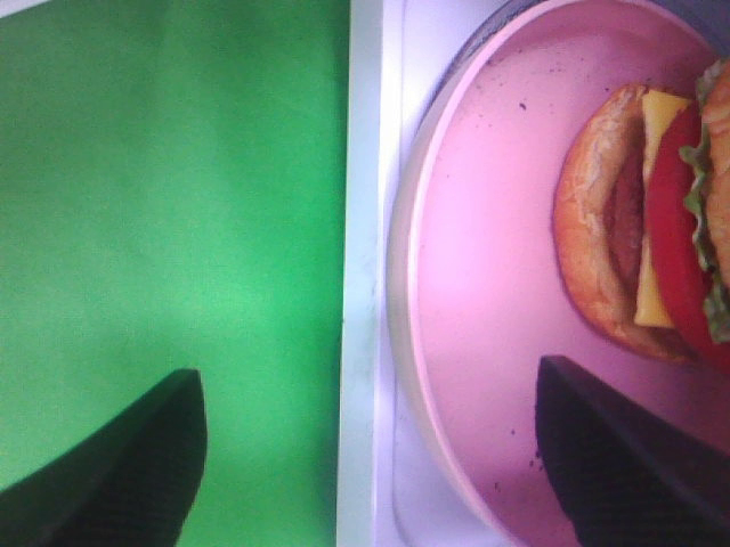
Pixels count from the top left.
[INFO] the burger located at (649, 217) up/down from approach axis (gripper frame): 1.1 centimeters up.
[INFO] depth of the burger located at (649, 217): 20.2 centimeters.
[INFO] distance camera to the plate located at (491, 296): 22.0 centimeters.
